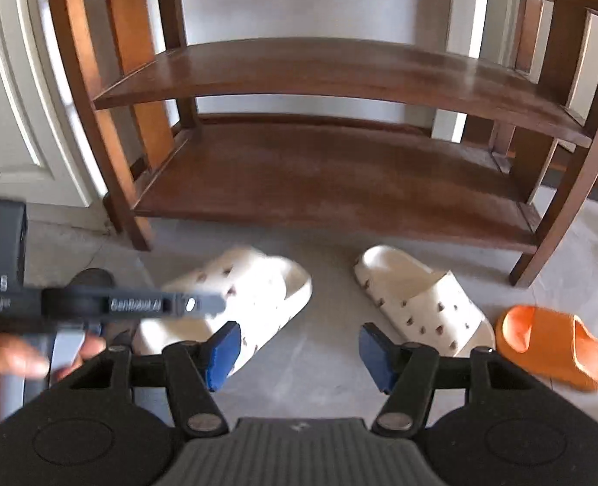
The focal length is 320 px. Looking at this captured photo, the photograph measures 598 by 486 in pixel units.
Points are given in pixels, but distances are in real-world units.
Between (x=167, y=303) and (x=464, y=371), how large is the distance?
173mm

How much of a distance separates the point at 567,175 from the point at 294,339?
0.421m

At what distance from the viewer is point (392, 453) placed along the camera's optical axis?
4.4 centimetres

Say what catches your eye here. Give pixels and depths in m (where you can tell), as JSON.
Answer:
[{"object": "wooden shoe rack", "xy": [329, 175], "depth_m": 0.482}, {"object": "orange slipper", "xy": [554, 348], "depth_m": 0.310}, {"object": "dark slipper", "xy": [91, 280]}]

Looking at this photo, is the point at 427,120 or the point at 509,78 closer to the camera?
the point at 509,78

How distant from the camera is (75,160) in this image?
0.431m

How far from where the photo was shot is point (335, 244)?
512 mm

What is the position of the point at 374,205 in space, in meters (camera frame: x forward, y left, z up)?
(0.434, -0.103, 0.052)

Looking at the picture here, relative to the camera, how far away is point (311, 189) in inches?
18.14

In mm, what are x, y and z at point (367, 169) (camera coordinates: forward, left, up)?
(493, -107, 116)

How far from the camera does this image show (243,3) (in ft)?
1.677

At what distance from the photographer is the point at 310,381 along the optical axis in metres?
0.362

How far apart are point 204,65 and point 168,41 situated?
22.9 centimetres

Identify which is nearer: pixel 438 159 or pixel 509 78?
pixel 509 78

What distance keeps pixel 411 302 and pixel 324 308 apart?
0.397 ft

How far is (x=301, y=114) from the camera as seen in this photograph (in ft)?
2.220

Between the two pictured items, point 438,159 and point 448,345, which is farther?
point 438,159

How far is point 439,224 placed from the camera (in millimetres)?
406
